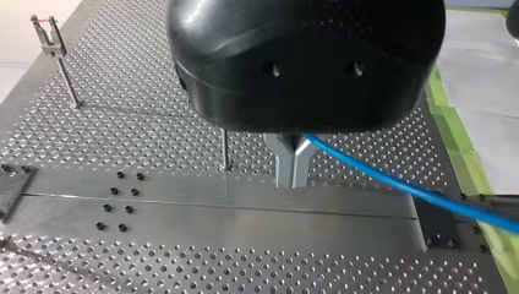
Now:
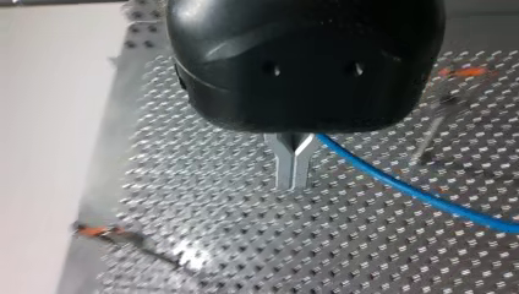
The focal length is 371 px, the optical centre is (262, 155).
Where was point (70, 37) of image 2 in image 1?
out of view
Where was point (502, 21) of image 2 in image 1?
[306, 221]
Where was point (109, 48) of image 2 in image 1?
out of view
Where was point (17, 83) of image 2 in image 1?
out of view
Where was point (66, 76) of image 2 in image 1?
out of view
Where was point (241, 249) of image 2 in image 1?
out of view
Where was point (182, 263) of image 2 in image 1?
out of view
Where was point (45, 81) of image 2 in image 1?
out of view
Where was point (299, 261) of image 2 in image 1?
out of view
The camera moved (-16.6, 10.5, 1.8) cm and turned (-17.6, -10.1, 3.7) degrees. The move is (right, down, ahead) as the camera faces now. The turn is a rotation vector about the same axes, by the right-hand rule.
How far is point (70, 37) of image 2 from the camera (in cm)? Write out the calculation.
In image 1: out of view, so can't triangulate
Depth ≈ 62.3 cm
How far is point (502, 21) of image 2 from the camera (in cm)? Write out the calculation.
In image 1: (306, 221)
Lens distortion: small
Without the rotation = (306, 221) rotated by (17.6, 10.1, -3.7) degrees = (375, 101)
Disparity in x = 375 - 502 = -127 px
Pixels from centre = 375 - 262 = 113 px
Depth = (focal length * move right - pixels from centre * move ahead) / disparity = (371 * (-16.6) - 113 * 1.8) / (-127) = (-6158.6 - 203.4) / (-127) = -6362 / (-127) = 50.1 cm
